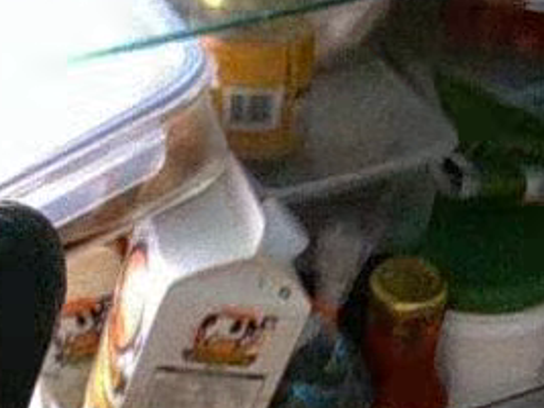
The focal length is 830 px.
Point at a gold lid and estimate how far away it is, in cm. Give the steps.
Location: (410, 286)
Edges: (371, 286), (445, 286)
Apparent size = 445 - 371 = 74 px
Actual size ≈ 3.6 cm
Depth = focal length * actual size / apparent size = 830 * 3.6 / 74 = 40.4 cm
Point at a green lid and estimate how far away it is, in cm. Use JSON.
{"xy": [504, 258], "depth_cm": 43.1}
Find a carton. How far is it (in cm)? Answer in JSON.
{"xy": [206, 317], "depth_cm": 35.2}
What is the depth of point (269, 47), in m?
0.40
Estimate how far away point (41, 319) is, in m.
0.10
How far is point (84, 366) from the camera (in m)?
0.45
